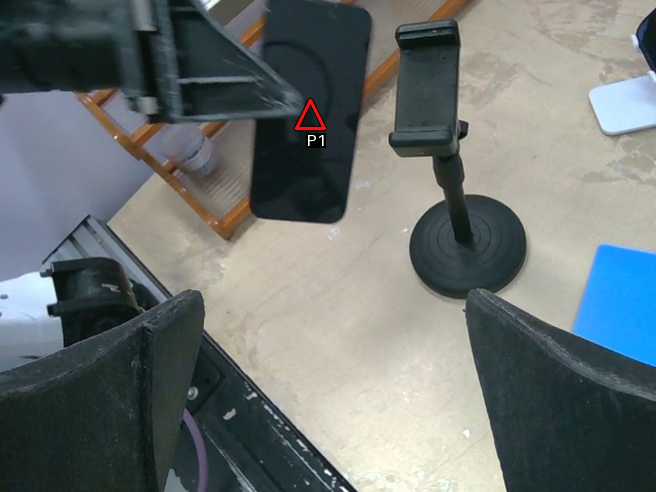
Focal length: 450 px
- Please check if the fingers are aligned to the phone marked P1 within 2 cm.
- no
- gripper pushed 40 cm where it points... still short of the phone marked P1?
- no
